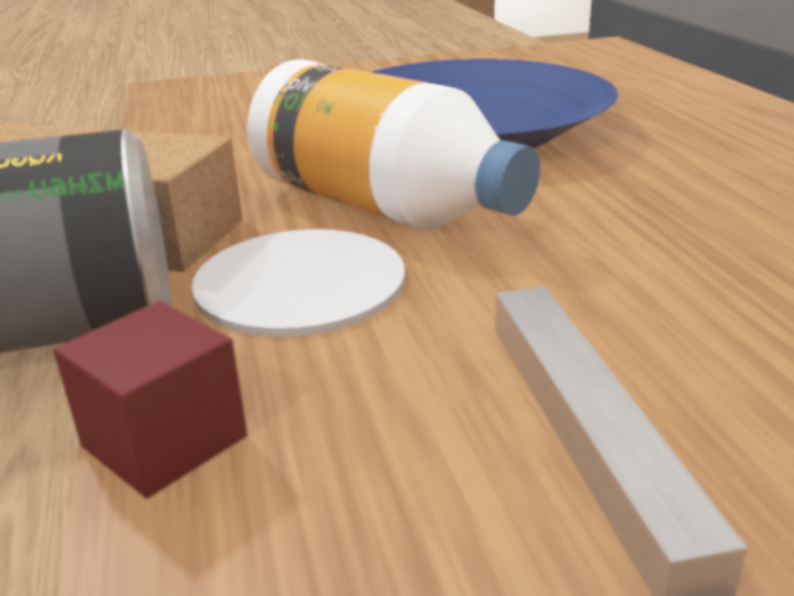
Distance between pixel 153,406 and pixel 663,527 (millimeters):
134 mm
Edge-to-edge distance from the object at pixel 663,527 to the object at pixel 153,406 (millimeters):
92 mm
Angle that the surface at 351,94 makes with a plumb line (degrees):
60 degrees
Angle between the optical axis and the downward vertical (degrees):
61 degrees
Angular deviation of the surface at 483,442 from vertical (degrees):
90 degrees
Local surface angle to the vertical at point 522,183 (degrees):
0 degrees
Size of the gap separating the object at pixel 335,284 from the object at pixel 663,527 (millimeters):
45 mm
